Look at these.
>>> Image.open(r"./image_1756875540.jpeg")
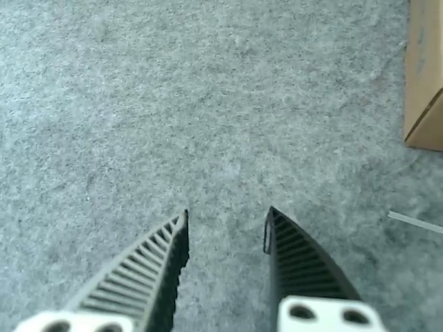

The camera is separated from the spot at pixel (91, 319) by 7.0 centimetres.
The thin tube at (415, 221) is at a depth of 16.9 centimetres.
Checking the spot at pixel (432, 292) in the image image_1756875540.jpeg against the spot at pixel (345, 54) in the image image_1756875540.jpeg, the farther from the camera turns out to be the spot at pixel (345, 54) in the image image_1756875540.jpeg.
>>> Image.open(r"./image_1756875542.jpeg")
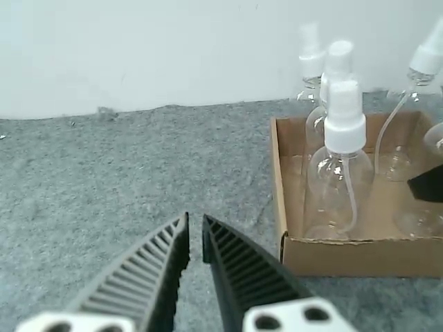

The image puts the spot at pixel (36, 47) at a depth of 43.5 centimetres.
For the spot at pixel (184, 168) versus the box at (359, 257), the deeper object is the spot at pixel (184, 168).
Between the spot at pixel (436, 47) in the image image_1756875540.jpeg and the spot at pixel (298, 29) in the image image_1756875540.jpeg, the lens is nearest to the spot at pixel (436, 47) in the image image_1756875540.jpeg.
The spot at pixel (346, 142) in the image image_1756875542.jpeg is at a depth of 18.1 centimetres.
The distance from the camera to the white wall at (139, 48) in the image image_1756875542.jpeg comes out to 43.1 centimetres.
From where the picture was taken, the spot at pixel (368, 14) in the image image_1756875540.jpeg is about 24.8 centimetres away.
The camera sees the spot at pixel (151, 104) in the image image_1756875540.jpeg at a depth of 23.6 centimetres.
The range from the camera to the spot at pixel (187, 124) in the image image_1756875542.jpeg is 43.9 centimetres.
